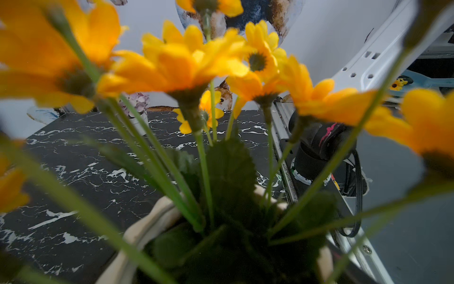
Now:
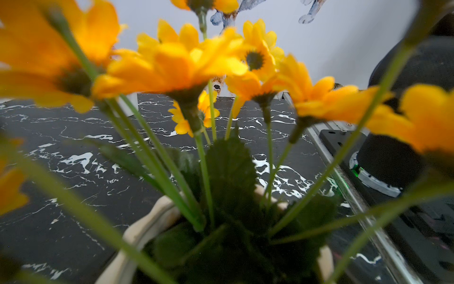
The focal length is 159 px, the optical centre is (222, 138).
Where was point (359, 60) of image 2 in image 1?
[316, 75]
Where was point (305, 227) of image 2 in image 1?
on the gripper
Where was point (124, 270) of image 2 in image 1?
on the gripper
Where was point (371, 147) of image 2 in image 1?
[297, 156]
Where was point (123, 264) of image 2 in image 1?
on the gripper
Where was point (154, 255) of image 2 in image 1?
on the gripper
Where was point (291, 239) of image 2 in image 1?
on the gripper
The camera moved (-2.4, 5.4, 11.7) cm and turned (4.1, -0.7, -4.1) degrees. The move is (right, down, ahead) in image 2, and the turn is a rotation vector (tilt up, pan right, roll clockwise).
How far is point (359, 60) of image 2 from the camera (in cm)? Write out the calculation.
In image 1: (316, 75)
Lens distortion: small, but non-square pixels can throw off triangulation
Depth ≈ 39.8 cm
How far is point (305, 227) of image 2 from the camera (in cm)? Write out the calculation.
In image 1: it moves with the camera, so can't triangulate
Depth ≈ 8.1 cm
